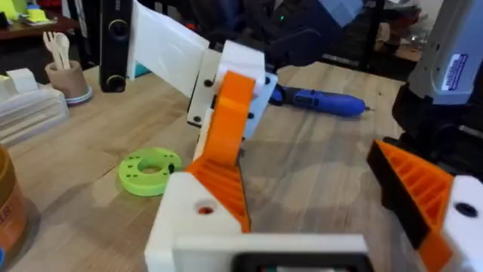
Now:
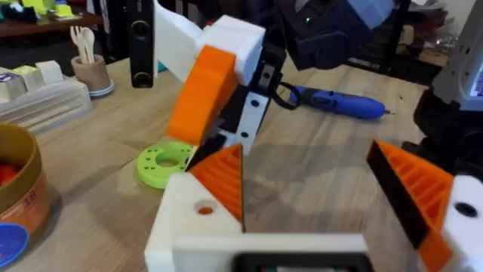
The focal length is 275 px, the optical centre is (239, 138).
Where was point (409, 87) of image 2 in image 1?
[387, 83]
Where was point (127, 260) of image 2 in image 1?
out of view
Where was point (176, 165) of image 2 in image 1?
[160, 170]
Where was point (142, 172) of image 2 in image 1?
[124, 180]
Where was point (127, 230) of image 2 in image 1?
[111, 241]
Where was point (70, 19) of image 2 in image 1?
[44, 24]
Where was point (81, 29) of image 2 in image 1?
[54, 34]
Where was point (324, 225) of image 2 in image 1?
[310, 224]
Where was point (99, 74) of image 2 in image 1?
[76, 80]
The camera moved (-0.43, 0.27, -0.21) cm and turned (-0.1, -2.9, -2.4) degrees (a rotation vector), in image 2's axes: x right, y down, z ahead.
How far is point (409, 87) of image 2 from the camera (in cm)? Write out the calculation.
Match in image 1: (387, 83)
Lens distortion: small
Corrected for the turn = (387, 83) rotated by (0.1, 2.9, 2.4) degrees = (408, 88)
Disparity in x = 408 − 409 = -1 px, too small to triangulate
Estimated depth ≈ 79.7 cm
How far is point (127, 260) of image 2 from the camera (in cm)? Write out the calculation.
Match in image 1: out of view, so can't triangulate
Estimated depth ≈ 29.4 cm
